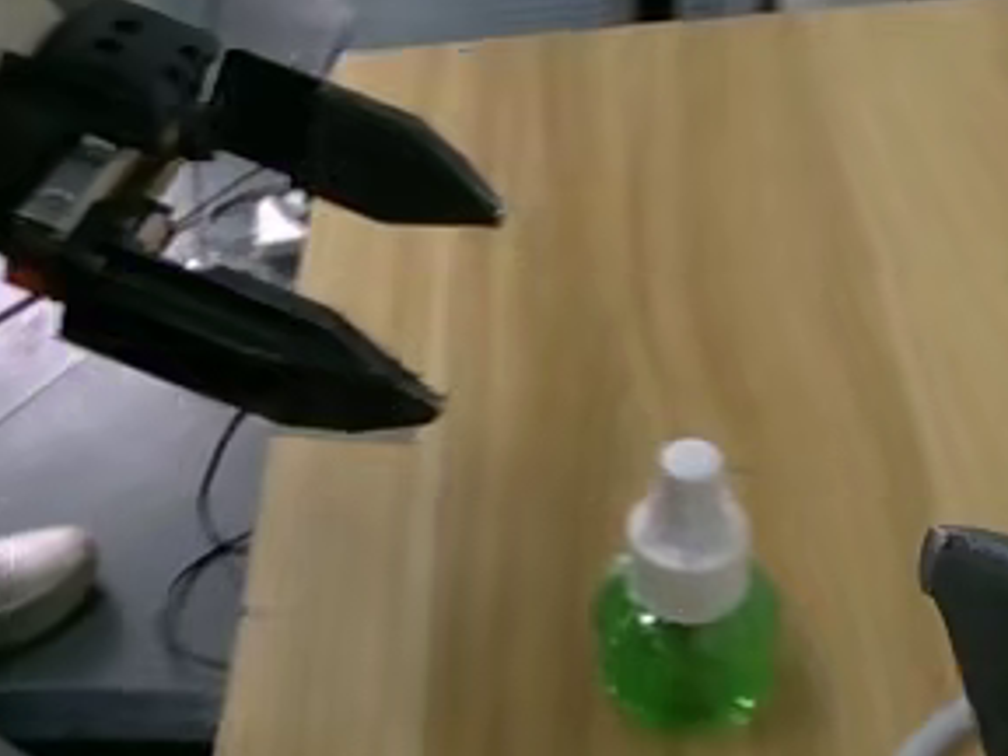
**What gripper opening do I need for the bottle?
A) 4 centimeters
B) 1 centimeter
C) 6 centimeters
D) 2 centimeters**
A) 4 centimeters

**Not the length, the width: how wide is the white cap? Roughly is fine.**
3 centimeters

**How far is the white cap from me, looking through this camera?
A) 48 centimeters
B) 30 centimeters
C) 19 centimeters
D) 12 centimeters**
B) 30 centimeters

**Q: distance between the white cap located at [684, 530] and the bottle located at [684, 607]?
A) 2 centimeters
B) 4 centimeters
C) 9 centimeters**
A) 2 centimeters

